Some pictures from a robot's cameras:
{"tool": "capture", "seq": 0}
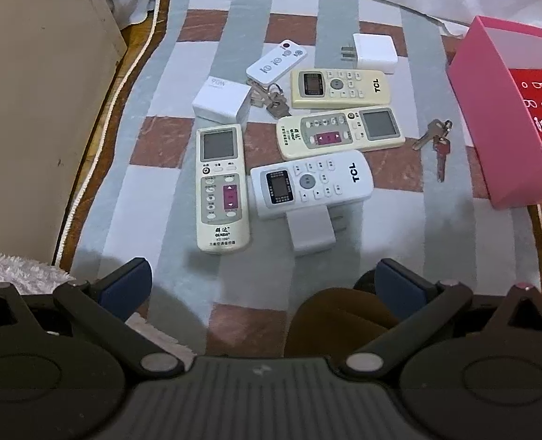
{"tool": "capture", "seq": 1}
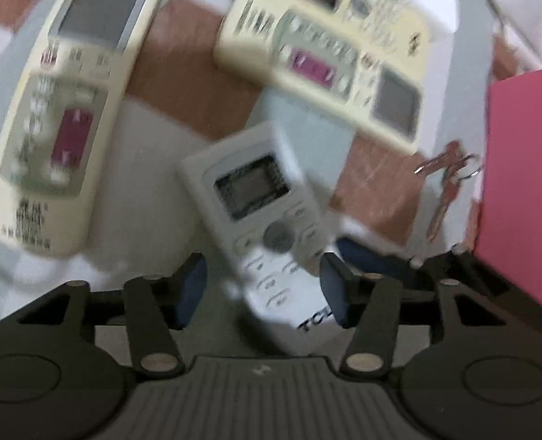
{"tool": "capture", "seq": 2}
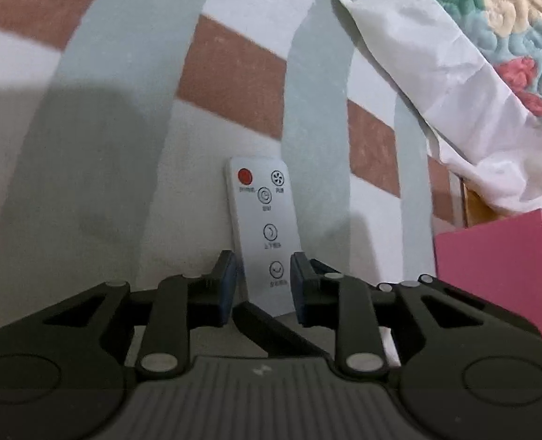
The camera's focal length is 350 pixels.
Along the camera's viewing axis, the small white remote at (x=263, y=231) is 17.9 cm out.
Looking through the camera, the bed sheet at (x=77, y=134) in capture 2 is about 13.3 cm away.
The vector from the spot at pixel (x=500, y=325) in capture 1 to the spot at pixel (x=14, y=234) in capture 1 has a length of 17.3 cm.
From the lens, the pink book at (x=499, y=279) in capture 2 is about 25.1 cm away.
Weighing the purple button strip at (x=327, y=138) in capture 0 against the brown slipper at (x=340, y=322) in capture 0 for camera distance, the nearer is the brown slipper.
